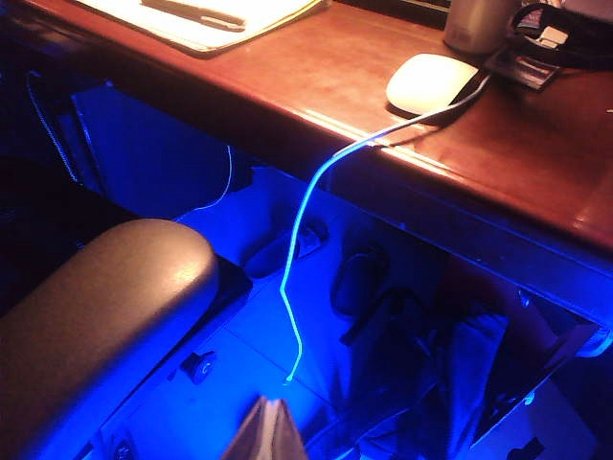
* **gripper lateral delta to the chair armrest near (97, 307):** Left by 128 mm
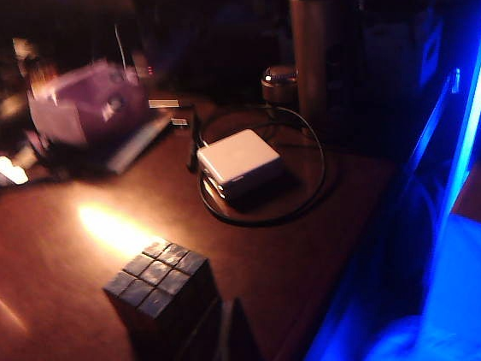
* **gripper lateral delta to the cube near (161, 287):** Left by 67 mm
